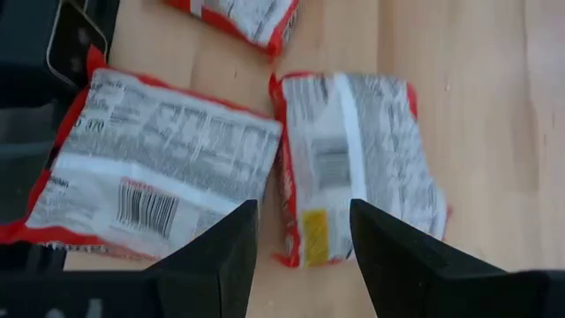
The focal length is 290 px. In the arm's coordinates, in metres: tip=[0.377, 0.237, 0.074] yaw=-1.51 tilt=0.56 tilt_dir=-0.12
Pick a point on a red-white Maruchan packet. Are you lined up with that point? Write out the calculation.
Red-white Maruchan packet: at (351, 157)
Where the gripper would land: (287, 211)
Offset right in the picture ~ 0.036 m
Offset up in the picture ~ 0.030 m
Picture right, in the arm's axes = (cos(yaw), sin(yaw)) = (cos(-1.51), sin(-1.51)) = (0.061, -0.998)
Picture up, in the arm's axes = (-sin(yaw), cos(yaw)) = (0.998, 0.061)
Move = offset right * picture right + offset up * picture up = 0.036 * (0.061, -0.998) + 0.030 * (0.998, 0.061) = (0.032, -0.034) m
New position = tip + move = (0.377, 0.237) + (0.032, -0.034) = (0.409, 0.203) m
Distance to move = sqrt(0.032**2 + (-0.034)**2) = 0.047 m
Lined up (within 0.02 m)? 0.047 >= 0.02, so no
